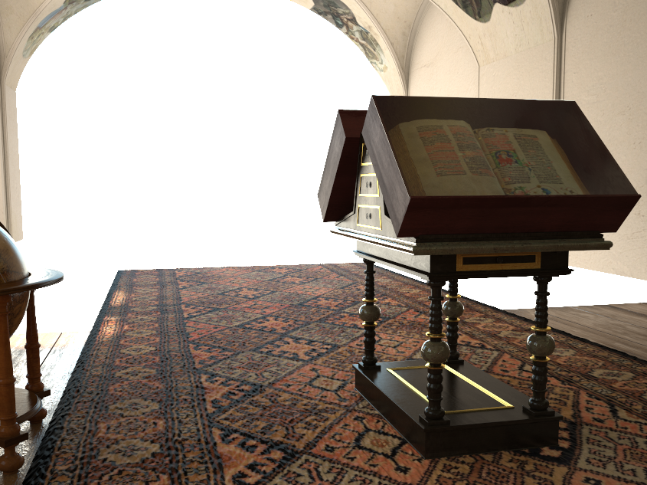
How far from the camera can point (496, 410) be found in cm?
387

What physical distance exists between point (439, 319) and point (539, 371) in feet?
2.25

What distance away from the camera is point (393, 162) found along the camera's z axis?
133 inches

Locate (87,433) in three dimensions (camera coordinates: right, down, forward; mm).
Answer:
(-1405, 1136, 4007)

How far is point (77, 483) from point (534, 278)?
8.58ft

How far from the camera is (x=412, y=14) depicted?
19061mm

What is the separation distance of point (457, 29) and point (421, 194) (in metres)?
14.9

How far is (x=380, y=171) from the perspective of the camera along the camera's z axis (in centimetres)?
359

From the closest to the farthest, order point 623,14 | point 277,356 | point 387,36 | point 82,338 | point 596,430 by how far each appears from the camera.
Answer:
point 596,430
point 277,356
point 82,338
point 623,14
point 387,36

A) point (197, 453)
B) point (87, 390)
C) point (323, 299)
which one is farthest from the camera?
point (323, 299)

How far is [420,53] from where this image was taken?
63.3ft

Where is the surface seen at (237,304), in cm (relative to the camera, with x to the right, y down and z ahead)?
(-106, 77, 839)

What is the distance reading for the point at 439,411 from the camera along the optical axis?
143 inches

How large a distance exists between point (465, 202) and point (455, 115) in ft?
2.19

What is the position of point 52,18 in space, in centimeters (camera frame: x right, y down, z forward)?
(-727, -601, 1827)

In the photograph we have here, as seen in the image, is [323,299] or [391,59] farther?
[391,59]

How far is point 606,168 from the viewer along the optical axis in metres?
3.60

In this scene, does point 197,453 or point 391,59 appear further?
point 391,59

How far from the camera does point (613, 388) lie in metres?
4.89

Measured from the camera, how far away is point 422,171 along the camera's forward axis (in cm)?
333

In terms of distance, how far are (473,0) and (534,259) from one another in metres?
12.2

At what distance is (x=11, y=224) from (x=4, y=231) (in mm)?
15593

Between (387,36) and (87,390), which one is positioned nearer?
(87,390)
